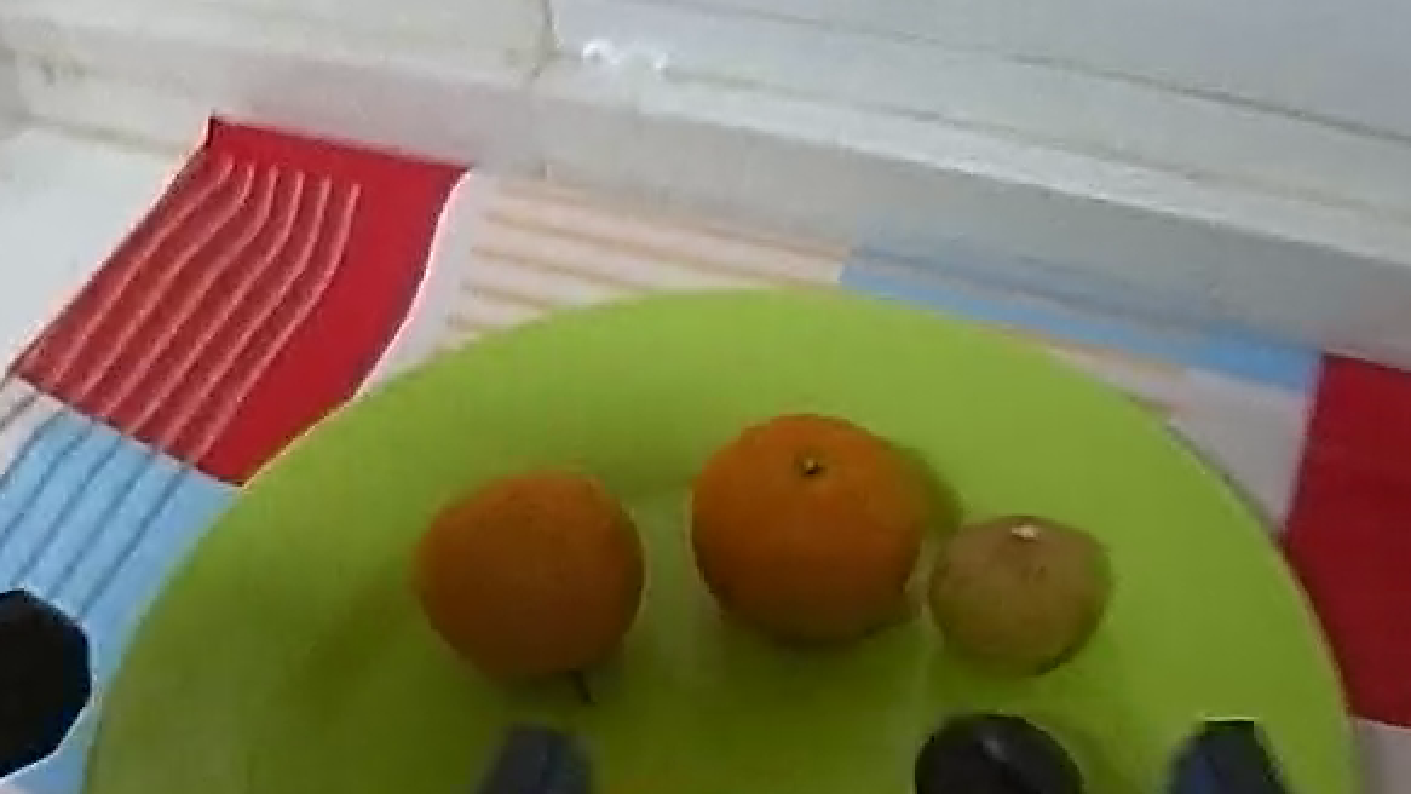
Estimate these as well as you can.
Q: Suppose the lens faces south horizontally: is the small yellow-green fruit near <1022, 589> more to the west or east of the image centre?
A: west
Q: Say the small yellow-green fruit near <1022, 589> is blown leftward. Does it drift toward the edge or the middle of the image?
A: the middle
